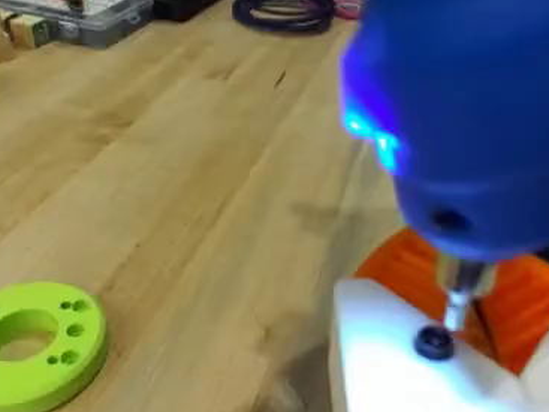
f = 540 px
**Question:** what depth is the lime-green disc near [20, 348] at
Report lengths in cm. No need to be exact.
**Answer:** 34

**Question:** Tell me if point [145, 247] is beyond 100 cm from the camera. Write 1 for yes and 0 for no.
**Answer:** 0

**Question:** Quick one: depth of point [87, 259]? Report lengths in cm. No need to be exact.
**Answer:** 40

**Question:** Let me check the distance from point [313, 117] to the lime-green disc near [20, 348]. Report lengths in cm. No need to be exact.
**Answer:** 37

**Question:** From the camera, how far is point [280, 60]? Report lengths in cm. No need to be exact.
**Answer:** 71

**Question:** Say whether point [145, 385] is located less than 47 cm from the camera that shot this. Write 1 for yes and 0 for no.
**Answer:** 1

